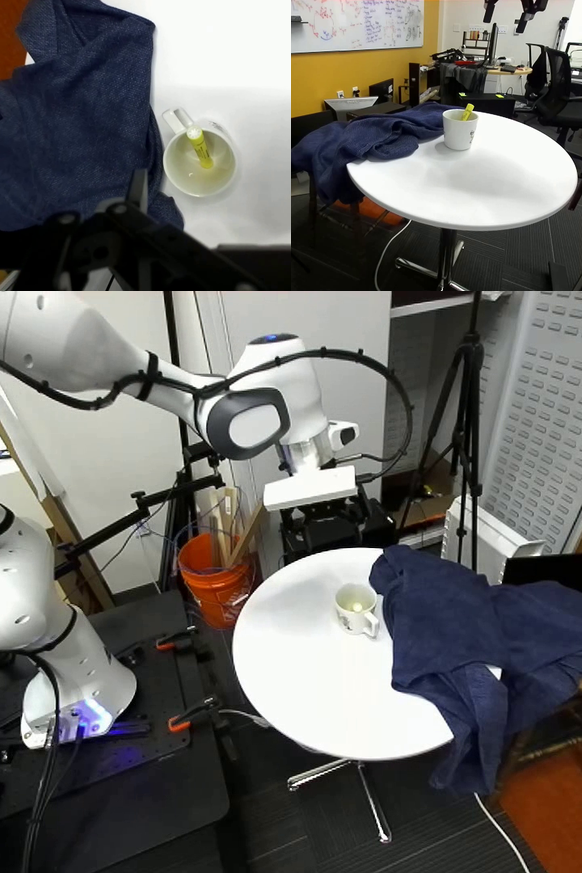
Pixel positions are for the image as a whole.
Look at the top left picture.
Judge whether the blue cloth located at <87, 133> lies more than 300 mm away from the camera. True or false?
True

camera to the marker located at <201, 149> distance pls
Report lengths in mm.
Approximately 373 mm.

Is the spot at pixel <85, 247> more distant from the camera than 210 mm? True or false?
False

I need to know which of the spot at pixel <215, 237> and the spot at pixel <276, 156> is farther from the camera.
I think the spot at pixel <215, 237>.

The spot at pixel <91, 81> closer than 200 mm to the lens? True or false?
False

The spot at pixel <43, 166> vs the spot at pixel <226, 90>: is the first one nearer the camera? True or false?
False

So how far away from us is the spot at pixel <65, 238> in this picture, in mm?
Its depth is about 99 mm.

